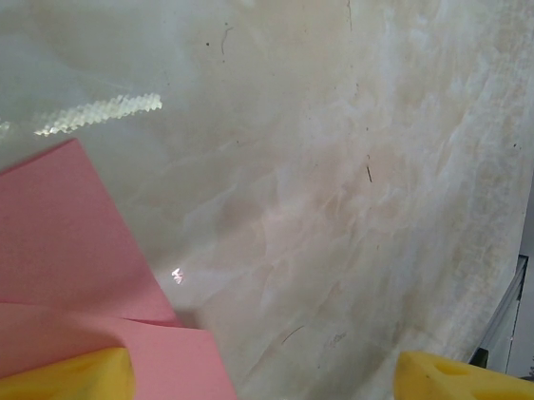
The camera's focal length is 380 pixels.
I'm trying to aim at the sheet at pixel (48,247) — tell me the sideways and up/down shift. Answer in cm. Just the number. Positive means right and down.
(-4.4, -3.6)
